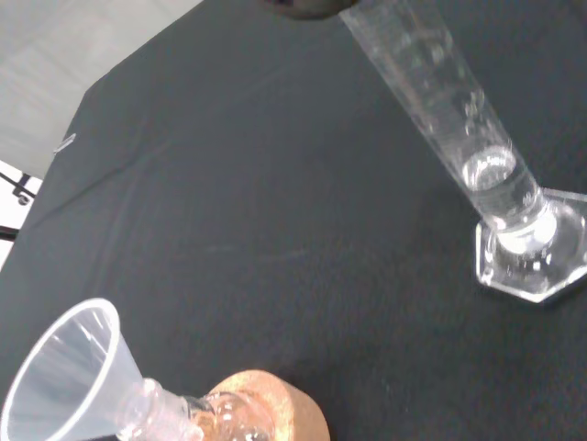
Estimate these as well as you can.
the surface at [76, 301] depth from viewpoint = 21 inches.
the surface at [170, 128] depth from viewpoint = 25 inches.
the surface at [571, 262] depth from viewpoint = 10 inches.
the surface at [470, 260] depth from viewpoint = 11 inches.
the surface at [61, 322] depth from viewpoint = 9 inches.
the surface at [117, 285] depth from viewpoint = 20 inches.
